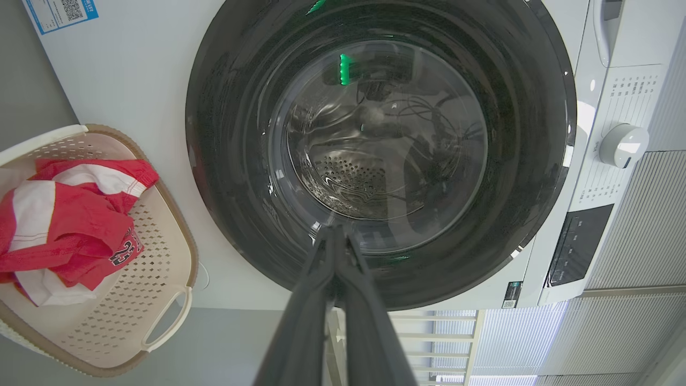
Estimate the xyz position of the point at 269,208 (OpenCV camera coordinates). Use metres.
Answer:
(-0.102, 0.030, 0.367)

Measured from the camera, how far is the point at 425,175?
1.187ft

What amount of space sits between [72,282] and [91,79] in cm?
26.2

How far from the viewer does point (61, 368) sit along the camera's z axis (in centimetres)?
33.3

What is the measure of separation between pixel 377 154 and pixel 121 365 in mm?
418

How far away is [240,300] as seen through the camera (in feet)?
1.64

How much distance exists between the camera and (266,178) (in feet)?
1.19

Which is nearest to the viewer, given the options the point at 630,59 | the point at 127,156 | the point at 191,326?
the point at 630,59

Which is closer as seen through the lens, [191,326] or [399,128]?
[399,128]

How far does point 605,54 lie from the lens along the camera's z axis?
26.4cm

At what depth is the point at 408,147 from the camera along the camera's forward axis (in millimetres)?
355

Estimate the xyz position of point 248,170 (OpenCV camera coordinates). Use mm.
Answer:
(-122, -21, 341)

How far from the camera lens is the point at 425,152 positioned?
1.151ft

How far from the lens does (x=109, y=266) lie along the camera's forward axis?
1.006 ft

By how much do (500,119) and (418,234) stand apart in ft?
0.60

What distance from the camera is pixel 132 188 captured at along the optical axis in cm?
32.8

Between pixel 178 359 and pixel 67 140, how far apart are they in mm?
502

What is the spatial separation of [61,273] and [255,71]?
28.8cm

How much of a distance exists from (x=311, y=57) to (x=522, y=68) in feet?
0.72

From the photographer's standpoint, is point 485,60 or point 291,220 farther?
point 291,220

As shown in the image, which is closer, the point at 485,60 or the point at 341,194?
the point at 485,60

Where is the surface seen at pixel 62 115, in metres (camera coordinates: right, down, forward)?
(-0.403, -0.103, 0.355)

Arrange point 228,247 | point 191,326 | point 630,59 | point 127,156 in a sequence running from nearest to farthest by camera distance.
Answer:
point 630,59, point 127,156, point 228,247, point 191,326
